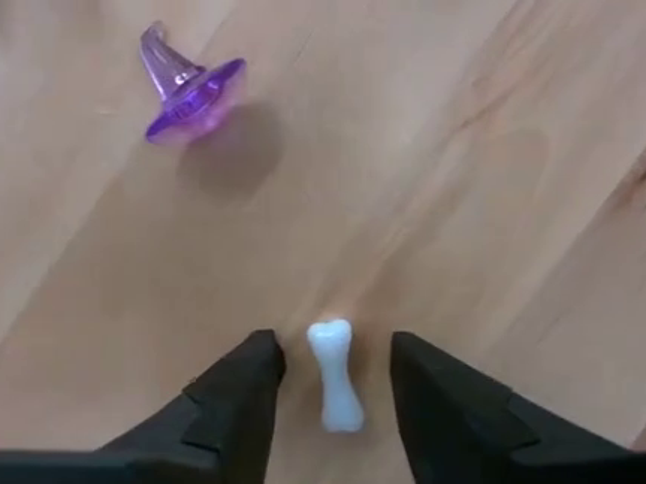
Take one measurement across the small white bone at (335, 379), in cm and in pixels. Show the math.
Physical size ≈ 2.2 cm
Edges: (328, 320), (342, 431)
Size in the image = sqrt((342 - 328)^2 + (431 - 320)^2) = 112 px
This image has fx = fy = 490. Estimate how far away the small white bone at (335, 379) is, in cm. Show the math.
Depth = focal length * physical size / size in the image = 490 * 2.2 / 112 = 9.6 cm
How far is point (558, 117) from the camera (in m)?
0.087
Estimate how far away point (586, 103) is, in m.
0.087
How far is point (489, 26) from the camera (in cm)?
8.4
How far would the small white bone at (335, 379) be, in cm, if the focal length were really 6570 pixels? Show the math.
Depth = focal length * physical size / size in the image = 6570 * 2.2 / 112 = 129.1 cm
